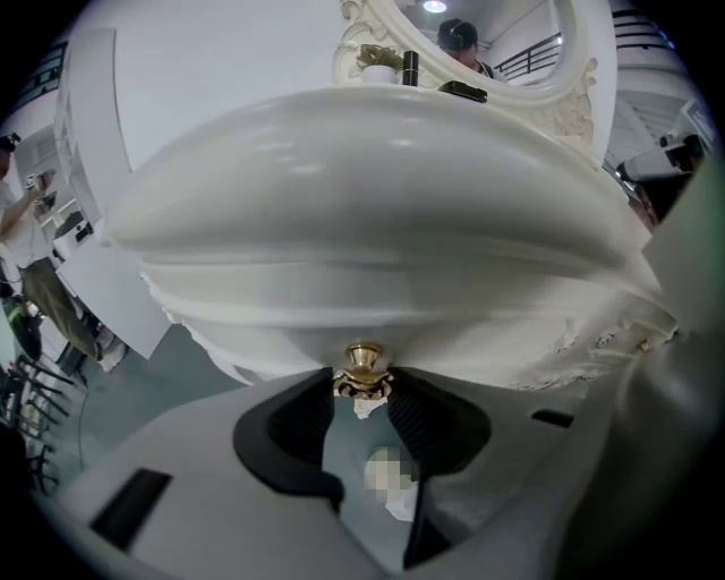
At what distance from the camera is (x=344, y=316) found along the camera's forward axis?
0.271ft
